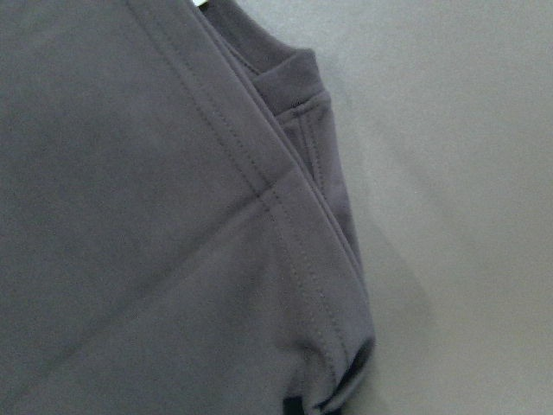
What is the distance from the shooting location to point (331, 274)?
0.16m

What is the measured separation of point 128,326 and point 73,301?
26 mm

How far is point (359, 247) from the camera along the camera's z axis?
0.16 metres

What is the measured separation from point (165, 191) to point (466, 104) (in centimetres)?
12.9

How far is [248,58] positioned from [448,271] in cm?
12.1

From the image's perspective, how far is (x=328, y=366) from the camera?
0.505 ft

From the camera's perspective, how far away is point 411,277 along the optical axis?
161 mm

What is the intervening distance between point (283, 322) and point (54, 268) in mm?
98

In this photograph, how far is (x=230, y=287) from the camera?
0.524 feet

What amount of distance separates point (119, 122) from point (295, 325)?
4.35 inches

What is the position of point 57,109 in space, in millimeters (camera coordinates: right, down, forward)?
(-94, -41, 170)

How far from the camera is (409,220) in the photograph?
6.40 inches

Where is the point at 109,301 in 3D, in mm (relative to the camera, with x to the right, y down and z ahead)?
(-68, 38, 162)

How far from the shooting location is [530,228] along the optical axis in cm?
16.1

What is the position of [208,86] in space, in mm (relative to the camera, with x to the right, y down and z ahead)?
(-28, -50, 165)

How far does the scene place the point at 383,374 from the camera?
15.9 centimetres

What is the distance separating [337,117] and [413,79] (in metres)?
0.04

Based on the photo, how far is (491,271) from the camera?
160mm
